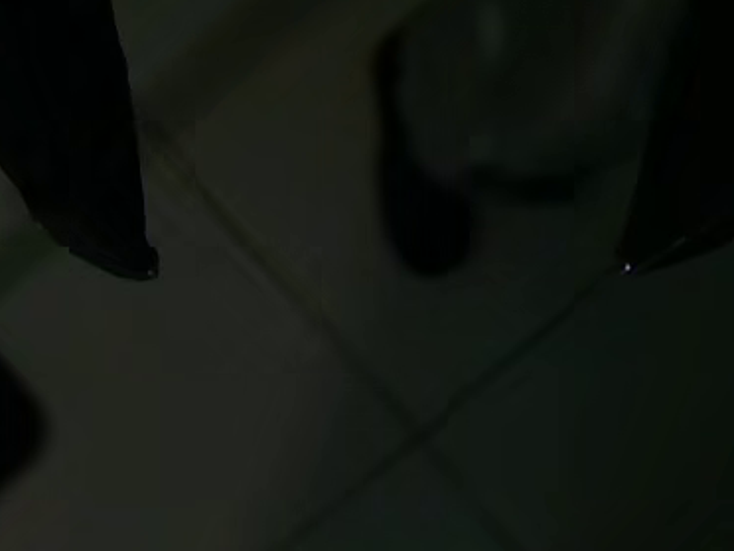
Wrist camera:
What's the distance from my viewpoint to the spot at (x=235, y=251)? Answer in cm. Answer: Close to 61.0 cm.
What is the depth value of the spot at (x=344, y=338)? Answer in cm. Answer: Close to 62.0 cm.
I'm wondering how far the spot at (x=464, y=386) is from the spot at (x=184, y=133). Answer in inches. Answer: Around 11.6 in.
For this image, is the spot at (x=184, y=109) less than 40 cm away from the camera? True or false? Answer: False.
